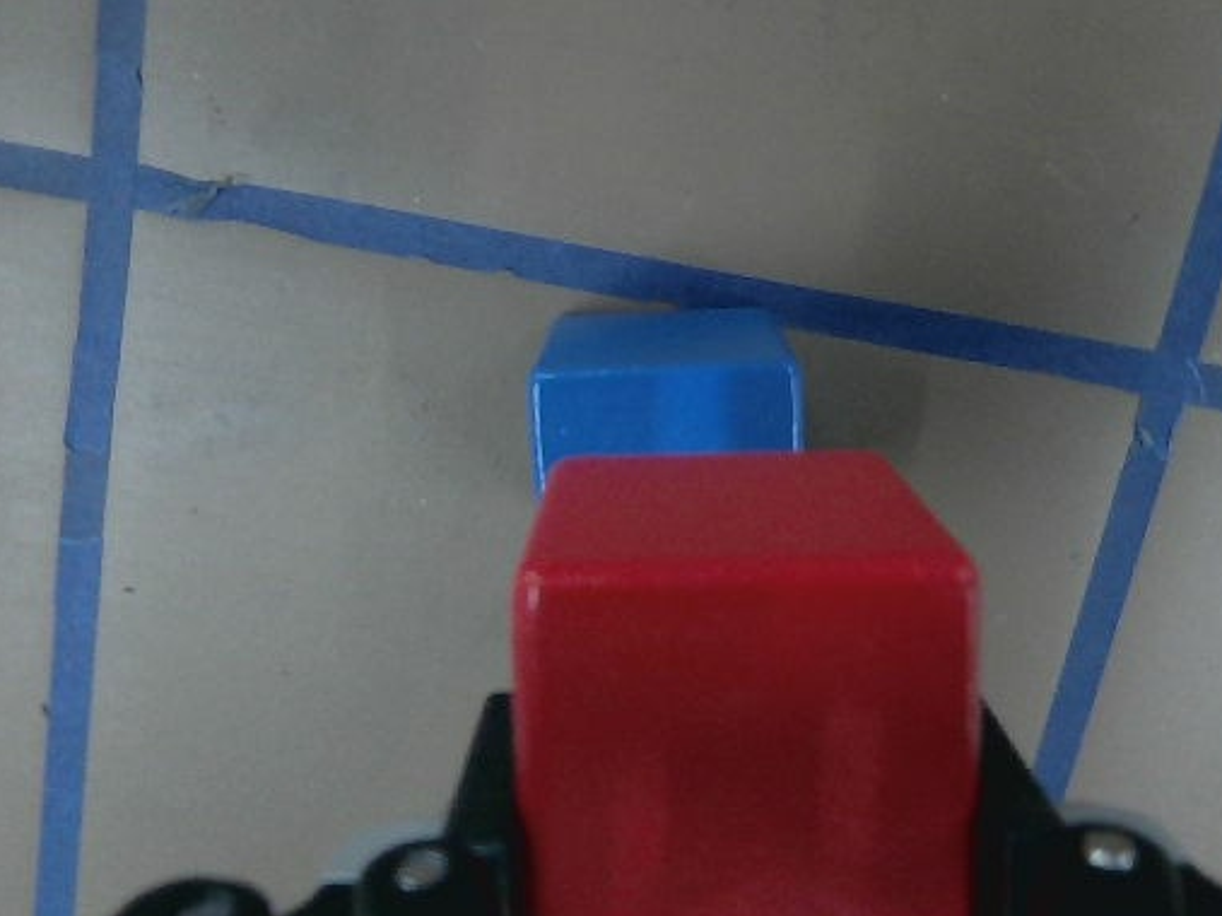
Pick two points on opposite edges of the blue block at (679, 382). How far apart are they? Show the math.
Physical size ≈ 4.8 cm
Endpoints: (532, 407), (796, 363)
Size in pixels = √((796 − 532)² + (407 − 363)²) = 268 px
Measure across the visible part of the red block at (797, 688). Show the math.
Physical size ≈ 4.9 cm
Endpoints: (517, 688), (974, 688)
Size in pixels = 974 − 517 = 457 px
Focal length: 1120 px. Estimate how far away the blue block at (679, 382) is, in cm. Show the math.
Depth = focal length × physical size / size in pixels = 1120 × 4.8 / 268 = 20.1 cm
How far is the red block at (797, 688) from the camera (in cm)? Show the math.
Depth = focal length × physical size / size in pixels = 1120 × 4.9 / 457 = 12.0 cm
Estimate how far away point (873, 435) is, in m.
0.25
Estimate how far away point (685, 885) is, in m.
0.12
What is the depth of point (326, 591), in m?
0.26
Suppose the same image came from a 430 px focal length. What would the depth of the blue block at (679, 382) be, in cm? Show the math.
Depth = focal length × physical size / size in pixels = 430 × 4.8 / 268 = 7.7 cm
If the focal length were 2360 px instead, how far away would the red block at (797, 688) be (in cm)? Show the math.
Depth = focal length × physical size / size in pixels = 2360 × 4.9 / 457 = 25.3 cm
